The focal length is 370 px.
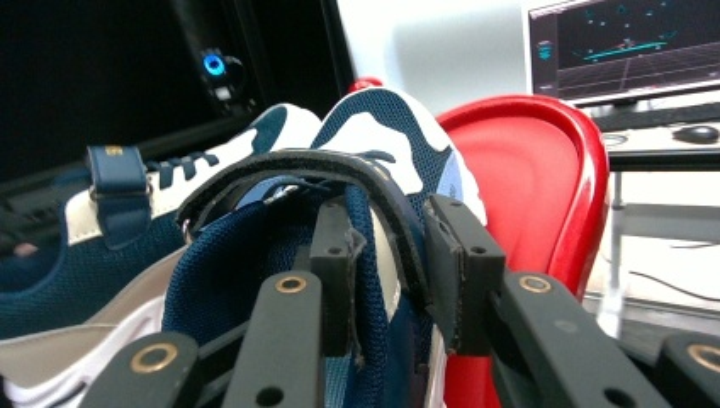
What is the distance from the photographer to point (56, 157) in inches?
36.44

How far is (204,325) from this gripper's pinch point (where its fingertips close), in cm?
7.0

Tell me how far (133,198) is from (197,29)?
1.247 meters

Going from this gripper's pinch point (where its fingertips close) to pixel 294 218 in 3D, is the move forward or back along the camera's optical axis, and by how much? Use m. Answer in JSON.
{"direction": "forward", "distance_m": 0.031}

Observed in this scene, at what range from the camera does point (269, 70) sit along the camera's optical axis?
1369mm

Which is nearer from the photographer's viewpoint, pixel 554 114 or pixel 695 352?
pixel 695 352

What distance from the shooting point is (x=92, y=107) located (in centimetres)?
98.3

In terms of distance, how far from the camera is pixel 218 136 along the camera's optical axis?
4.094 ft

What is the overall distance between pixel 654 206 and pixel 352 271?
1689mm

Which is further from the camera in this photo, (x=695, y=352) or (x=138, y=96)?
(x=138, y=96)

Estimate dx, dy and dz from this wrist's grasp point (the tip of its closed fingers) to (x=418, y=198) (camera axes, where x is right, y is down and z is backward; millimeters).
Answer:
(14, -9, -29)

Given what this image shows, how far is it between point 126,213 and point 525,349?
18.0 cm

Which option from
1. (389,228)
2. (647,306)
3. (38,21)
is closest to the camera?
(389,228)

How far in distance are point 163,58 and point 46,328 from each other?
1.183 m

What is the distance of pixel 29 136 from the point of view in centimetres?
88.6

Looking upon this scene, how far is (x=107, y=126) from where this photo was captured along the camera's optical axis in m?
1.011

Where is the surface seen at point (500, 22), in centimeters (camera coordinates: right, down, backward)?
(50.7, -64.8, -132.0)

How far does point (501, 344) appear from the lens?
73mm

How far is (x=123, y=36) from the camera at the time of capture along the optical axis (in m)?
1.038

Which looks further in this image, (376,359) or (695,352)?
(376,359)

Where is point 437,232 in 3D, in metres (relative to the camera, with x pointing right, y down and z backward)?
(0.019, 0.007, -0.091)

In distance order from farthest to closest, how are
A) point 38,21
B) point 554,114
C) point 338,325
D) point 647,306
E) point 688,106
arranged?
point 647,306, point 688,106, point 38,21, point 554,114, point 338,325

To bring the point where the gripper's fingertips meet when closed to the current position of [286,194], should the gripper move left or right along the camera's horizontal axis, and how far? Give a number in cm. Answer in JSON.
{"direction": "left", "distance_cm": 3.6}

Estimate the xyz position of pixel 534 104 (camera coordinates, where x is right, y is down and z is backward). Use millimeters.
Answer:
(107, -60, -224)

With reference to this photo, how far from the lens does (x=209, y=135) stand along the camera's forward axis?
48.12 inches

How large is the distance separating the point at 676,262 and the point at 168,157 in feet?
6.821

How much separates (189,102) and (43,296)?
1178 mm
